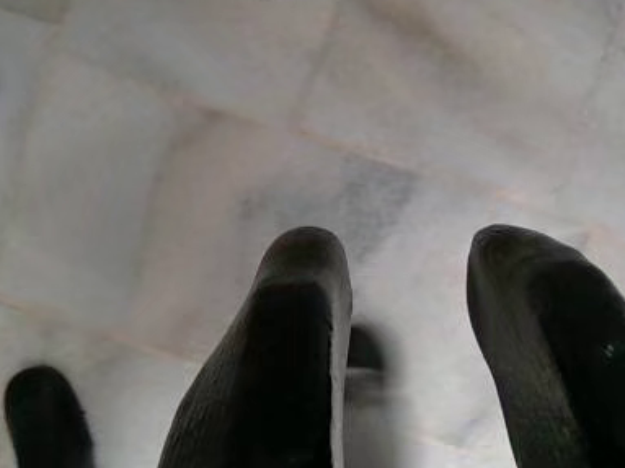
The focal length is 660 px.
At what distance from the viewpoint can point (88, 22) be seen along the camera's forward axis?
2.344 feet

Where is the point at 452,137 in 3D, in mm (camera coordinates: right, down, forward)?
(147, -100, 681)

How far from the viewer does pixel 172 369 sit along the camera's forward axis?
676mm

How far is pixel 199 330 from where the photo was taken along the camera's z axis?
67.8cm

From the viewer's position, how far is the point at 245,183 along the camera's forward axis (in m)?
0.69

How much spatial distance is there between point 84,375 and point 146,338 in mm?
72

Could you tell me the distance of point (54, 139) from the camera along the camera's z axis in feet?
2.30

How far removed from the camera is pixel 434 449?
65.9 cm

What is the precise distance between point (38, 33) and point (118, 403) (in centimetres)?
40.3

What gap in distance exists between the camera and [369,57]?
27.27 inches

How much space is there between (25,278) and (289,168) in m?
0.29

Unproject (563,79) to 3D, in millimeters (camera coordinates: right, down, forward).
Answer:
(265, -163, 678)

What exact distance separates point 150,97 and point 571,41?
45.1 cm

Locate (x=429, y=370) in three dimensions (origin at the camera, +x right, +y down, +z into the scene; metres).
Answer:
(0.118, 0.138, 0.665)

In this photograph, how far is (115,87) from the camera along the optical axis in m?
0.70

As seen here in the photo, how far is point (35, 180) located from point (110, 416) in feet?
0.84

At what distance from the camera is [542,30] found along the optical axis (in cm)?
68.3

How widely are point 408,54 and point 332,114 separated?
0.10 meters
